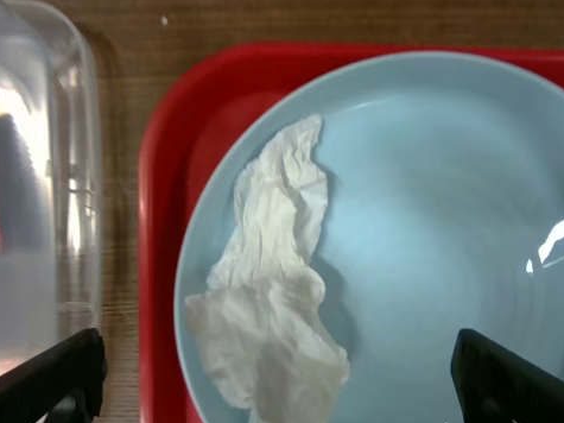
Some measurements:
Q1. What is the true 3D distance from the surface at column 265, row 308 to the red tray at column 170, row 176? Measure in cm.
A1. roughly 6.4 centimetres

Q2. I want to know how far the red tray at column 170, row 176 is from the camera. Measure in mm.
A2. The depth is 153 millimetres.

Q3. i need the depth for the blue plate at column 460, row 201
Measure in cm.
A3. 16.4 centimetres.

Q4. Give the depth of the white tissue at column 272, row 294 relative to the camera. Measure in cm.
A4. It's about 14.7 centimetres away.

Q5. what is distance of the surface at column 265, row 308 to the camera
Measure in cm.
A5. Somewhere near 14.7 centimetres.

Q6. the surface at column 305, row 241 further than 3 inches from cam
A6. Yes

